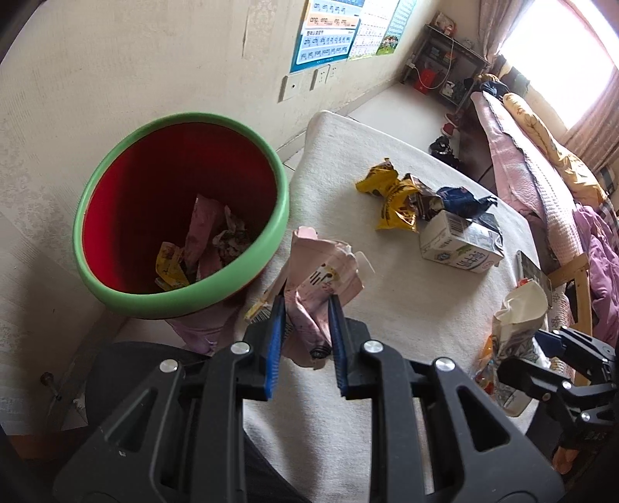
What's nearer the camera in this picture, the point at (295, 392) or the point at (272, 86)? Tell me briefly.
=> The point at (295, 392) sits closer.
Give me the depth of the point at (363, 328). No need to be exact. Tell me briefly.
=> It's about 9 centimetres away.
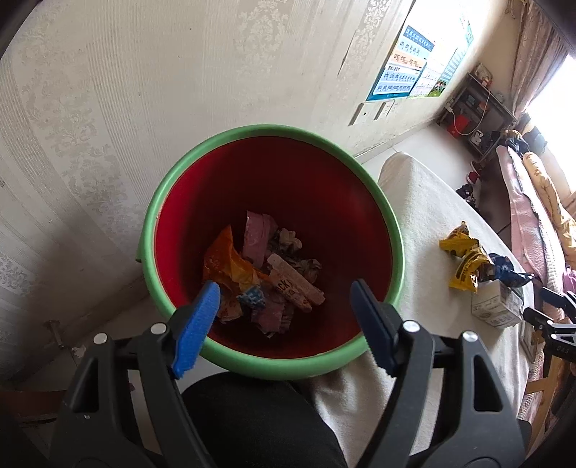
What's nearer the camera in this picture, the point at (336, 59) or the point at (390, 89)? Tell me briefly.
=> The point at (336, 59) sits closer.
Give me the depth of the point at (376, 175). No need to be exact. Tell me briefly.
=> It's about 100 centimetres away.
